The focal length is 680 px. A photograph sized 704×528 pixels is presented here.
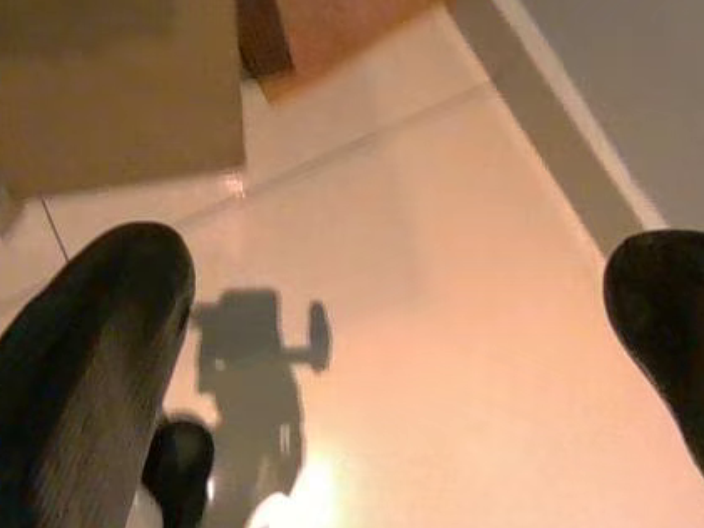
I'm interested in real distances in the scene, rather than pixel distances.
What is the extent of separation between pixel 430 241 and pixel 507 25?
9.65 inches

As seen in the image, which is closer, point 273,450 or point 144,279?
point 144,279

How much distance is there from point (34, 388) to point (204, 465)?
2.017 feet

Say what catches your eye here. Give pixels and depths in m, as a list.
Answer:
- floor [450, 395]: 0.677 m

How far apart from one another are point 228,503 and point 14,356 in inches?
24.05

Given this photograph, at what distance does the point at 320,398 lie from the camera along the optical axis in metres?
0.666

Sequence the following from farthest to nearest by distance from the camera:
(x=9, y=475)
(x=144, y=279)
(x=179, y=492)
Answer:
(x=179, y=492), (x=144, y=279), (x=9, y=475)

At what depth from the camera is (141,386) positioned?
0.275ft

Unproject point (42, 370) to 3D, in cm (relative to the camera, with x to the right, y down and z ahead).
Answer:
(-2.9, 1.0, 6.5)

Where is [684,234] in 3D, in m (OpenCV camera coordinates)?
(0.044, -0.004, 0.089)

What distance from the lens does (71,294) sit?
2.96 inches

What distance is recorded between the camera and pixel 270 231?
0.703 metres

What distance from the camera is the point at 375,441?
66.0 centimetres

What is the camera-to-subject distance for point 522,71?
72.0 centimetres

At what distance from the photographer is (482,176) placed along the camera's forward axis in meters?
0.735

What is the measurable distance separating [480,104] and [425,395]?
1.070 ft

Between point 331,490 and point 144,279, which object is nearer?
point 144,279

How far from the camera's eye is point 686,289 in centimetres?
8.3
